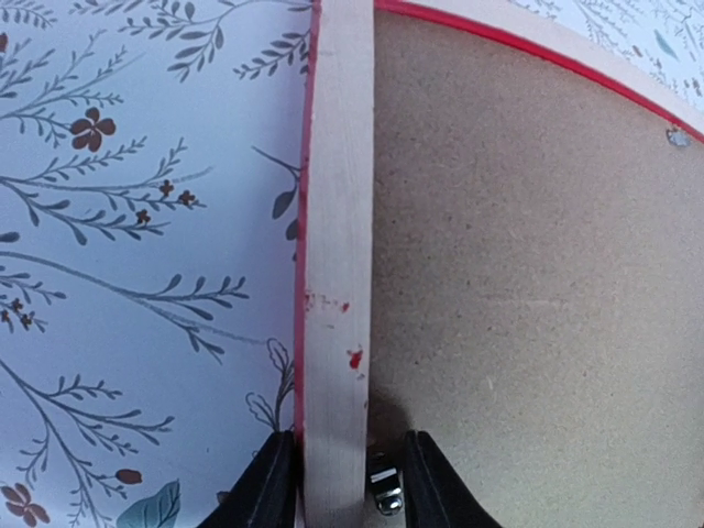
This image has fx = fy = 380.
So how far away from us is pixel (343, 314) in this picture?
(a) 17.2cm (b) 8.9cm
(b)
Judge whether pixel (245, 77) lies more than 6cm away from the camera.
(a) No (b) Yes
(b)
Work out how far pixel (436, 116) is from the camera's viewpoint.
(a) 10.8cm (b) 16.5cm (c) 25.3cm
(a)
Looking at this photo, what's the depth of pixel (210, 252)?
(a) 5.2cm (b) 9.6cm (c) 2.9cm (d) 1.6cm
(b)
